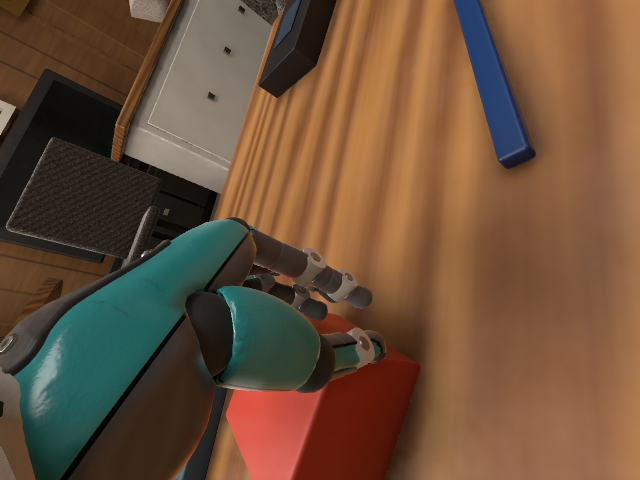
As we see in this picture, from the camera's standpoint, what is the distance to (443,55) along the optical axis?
19.7 centimetres

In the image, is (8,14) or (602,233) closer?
(602,233)

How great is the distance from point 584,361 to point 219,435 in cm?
28.7

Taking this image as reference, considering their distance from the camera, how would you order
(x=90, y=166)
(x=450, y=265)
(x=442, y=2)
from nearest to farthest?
(x=450, y=265)
(x=442, y=2)
(x=90, y=166)

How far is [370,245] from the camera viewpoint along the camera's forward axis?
19.4cm

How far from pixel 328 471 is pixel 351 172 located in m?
0.191

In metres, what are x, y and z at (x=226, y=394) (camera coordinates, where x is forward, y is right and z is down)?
(0.287, -0.090, 0.149)

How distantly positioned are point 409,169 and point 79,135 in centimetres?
274.0

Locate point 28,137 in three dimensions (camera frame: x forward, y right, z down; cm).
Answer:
(197.2, -193.6, -68.1)

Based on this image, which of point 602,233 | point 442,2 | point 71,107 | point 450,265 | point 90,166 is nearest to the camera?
point 602,233

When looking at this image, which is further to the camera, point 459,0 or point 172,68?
point 172,68

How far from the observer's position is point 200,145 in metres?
1.762

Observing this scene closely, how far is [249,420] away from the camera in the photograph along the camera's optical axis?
0.142m

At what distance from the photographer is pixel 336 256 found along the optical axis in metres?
0.219

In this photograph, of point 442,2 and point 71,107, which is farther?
point 71,107

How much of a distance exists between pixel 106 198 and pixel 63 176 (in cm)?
19.0

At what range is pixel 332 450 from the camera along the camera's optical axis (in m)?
0.116

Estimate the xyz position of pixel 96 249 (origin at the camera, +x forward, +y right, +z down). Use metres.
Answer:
(1.460, -1.099, 0.047)

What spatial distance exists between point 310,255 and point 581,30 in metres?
0.157

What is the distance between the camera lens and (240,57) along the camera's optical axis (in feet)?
6.561

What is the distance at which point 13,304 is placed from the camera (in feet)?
6.694

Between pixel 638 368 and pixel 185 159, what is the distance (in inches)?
79.99

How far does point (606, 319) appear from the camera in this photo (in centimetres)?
9.6
